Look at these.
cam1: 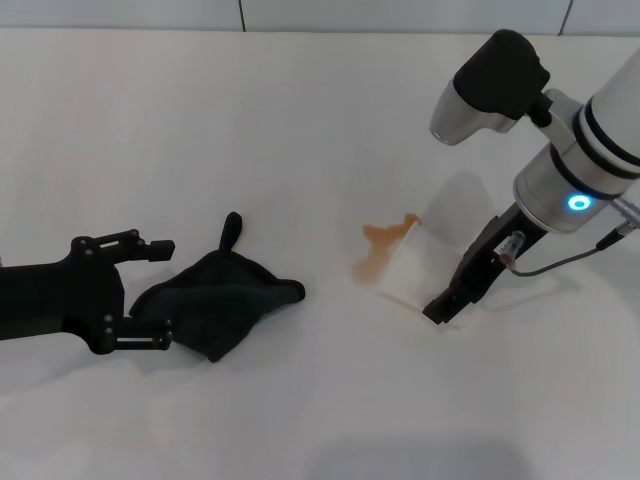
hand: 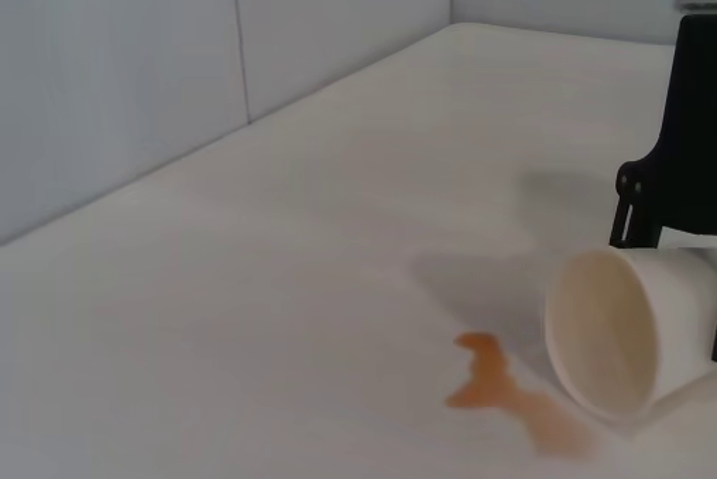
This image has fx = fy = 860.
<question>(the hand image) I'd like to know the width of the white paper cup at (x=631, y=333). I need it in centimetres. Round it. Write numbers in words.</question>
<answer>Eight centimetres.</answer>
